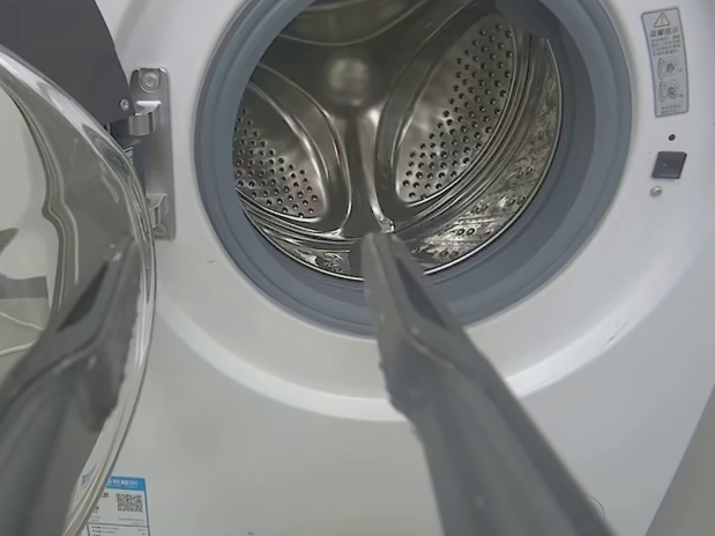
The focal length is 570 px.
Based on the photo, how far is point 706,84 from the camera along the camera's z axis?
0.458 metres

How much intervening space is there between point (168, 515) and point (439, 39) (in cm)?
68.7

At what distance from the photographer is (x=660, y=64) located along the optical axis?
1.469 ft

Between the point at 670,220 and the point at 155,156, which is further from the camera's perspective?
the point at 670,220

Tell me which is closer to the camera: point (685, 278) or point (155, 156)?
point (155, 156)

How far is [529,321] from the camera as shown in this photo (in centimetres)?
54.3

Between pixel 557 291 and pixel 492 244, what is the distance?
0.226 ft

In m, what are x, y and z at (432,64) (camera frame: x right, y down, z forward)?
(0.105, -0.289, 0.806)

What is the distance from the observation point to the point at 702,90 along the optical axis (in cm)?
46.0

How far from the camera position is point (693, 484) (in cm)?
85.8

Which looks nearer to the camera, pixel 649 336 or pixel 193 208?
pixel 193 208

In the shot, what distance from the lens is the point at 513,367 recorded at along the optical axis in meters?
0.562

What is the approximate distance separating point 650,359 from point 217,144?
0.426m

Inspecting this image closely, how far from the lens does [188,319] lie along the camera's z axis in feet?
1.644

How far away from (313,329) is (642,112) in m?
0.321

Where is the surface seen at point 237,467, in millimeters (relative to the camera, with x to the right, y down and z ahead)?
(-120, 198, 569)

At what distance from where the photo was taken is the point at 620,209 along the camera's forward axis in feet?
1.652

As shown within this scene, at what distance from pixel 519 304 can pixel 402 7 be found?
17.66 inches

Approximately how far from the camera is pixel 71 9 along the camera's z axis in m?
0.285

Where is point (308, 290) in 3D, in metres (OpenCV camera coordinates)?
(-0.045, 0.020, 0.513)

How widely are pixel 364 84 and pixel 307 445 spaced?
49.8 centimetres
